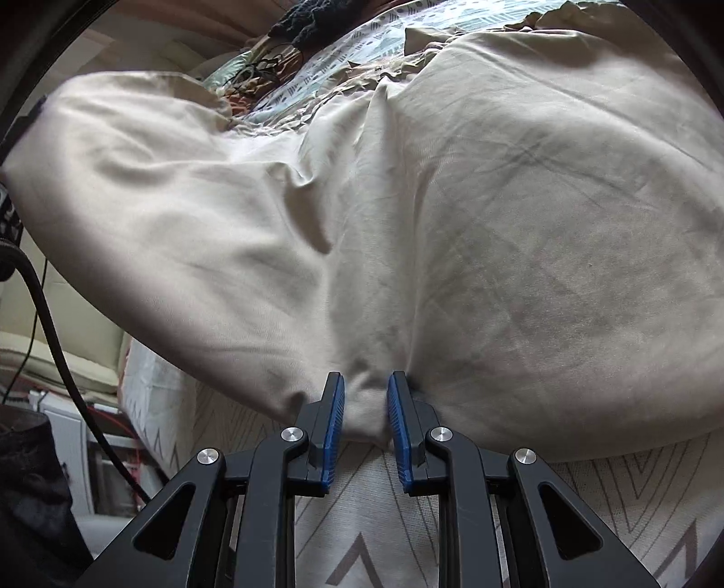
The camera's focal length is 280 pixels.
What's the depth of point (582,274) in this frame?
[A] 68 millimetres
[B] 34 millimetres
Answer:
A
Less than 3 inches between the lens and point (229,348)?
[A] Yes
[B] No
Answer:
B
